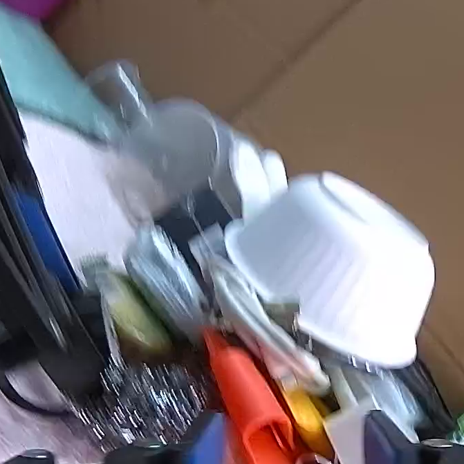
Q: For a two-finger grasp, how wide is the white bowl at column 329, row 247?
A: 8.5 cm.
Q: What's the range from the camera to the white bowl at column 329, row 247?
A: 20.4 cm.
